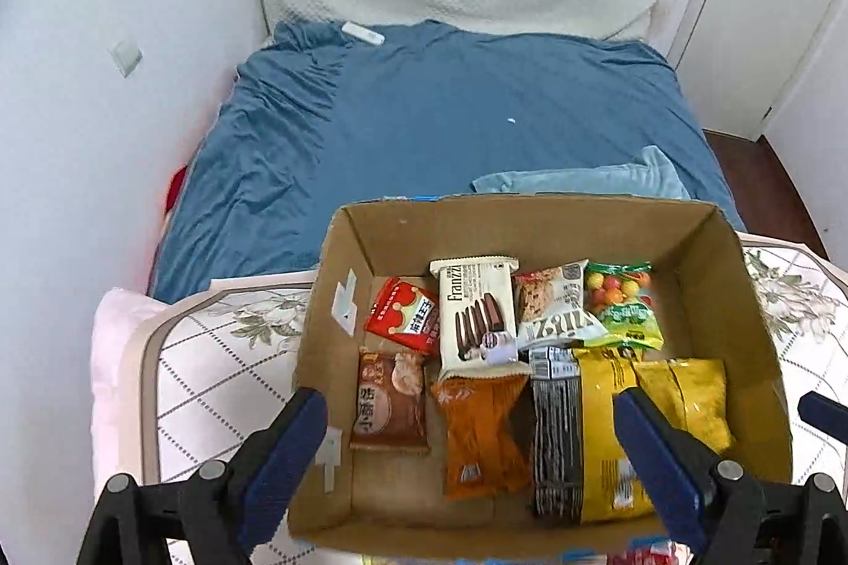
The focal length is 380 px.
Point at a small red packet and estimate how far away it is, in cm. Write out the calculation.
Position in the image: (405, 311)
Endpoints: (399, 342), (421, 288)
Span in pixels = sqrt((421 - 399)**2 + (342 - 288)**2) = 58 px
True span ~ 5.3 cm
Depth = focal length * true span / span in pixels = 380 * 5.3 / 58 = 34.7 cm
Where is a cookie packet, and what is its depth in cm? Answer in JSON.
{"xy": [550, 309], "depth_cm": 31.4}
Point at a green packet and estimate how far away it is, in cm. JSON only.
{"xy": [618, 298], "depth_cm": 31.8}
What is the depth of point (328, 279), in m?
0.273
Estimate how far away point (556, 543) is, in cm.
18.8
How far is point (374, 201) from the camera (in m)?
0.284
